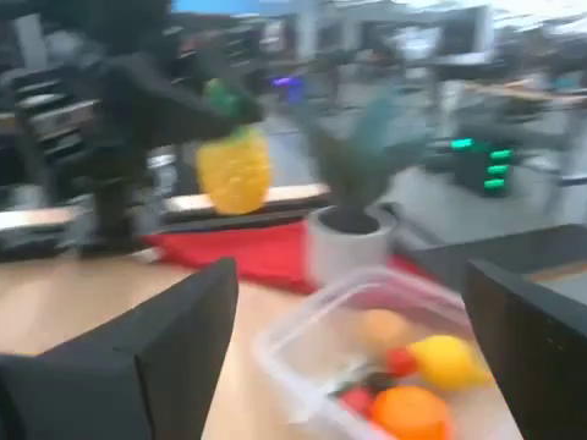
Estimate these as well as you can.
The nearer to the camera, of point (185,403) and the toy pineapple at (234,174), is point (185,403).
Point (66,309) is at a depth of 435 mm.
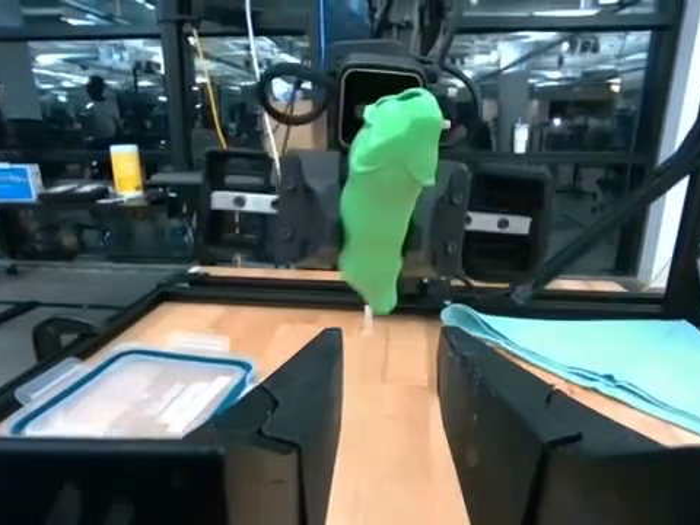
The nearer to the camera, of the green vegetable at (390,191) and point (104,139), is the green vegetable at (390,191).
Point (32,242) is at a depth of 3667 mm.
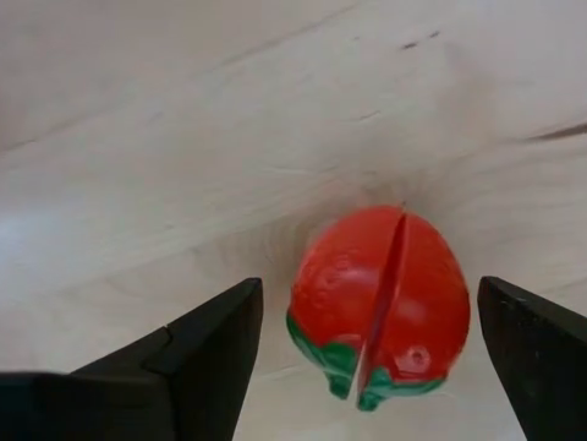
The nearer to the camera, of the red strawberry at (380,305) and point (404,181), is the red strawberry at (380,305).
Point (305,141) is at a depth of 113 mm.
